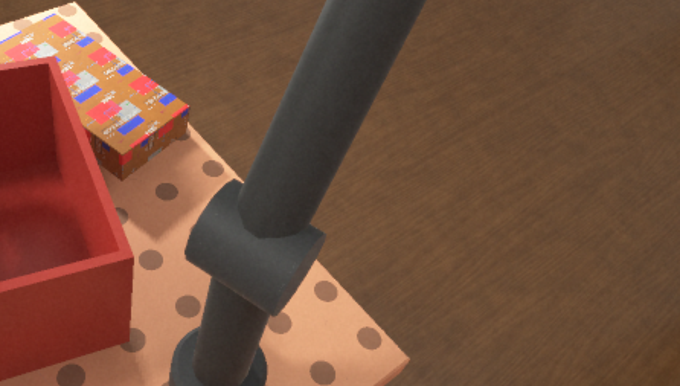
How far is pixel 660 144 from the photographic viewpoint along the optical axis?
2.323 meters

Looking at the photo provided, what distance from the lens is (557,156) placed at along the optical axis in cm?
216.2

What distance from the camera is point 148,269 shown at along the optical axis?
0.563 meters

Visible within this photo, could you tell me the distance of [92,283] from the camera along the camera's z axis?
429 millimetres

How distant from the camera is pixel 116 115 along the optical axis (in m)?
0.612

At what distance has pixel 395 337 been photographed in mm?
1611

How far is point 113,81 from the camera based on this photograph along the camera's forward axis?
637 mm

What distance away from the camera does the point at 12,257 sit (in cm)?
53.1

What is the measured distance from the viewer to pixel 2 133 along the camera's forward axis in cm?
54.6
